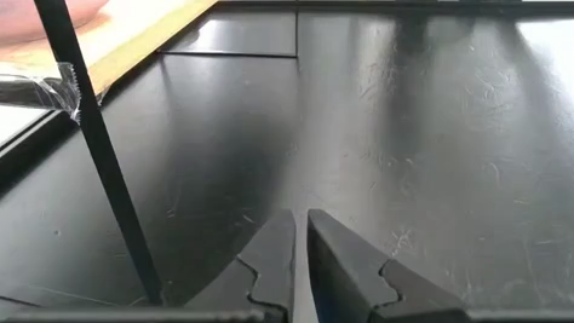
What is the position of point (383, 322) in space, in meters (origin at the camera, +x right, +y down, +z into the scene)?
(0.014, 0.023, 0.057)

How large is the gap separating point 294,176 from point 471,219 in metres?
0.129

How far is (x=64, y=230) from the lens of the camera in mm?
273

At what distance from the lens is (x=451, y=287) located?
227 mm

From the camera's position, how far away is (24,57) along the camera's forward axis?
0.446 ft

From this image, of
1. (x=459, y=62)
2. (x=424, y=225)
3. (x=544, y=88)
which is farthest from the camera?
(x=459, y=62)

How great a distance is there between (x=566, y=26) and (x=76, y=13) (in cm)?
63.6

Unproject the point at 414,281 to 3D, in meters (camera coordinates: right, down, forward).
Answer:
(0.021, 0.020, 0.067)

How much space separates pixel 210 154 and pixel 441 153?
7.70 inches

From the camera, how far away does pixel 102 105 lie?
16.90 inches

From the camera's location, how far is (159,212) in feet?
0.935

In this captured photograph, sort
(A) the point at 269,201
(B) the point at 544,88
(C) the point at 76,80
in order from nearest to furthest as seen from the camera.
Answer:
1. (C) the point at 76,80
2. (A) the point at 269,201
3. (B) the point at 544,88

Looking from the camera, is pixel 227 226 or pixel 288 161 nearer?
pixel 227 226

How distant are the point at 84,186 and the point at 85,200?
18 mm

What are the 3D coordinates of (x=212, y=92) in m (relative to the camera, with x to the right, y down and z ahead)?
(-0.085, -0.078, 0.441)

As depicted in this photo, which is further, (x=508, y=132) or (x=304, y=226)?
(x=508, y=132)

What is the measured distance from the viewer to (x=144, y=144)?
360 mm

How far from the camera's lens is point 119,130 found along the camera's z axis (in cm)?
38.5

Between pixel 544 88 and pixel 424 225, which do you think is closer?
pixel 424 225

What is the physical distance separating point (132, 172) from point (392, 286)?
0.991 feet

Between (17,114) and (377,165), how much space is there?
36.7 cm

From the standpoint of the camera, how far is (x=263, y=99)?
1.382 feet

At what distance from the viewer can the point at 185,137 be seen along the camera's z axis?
1.201 ft
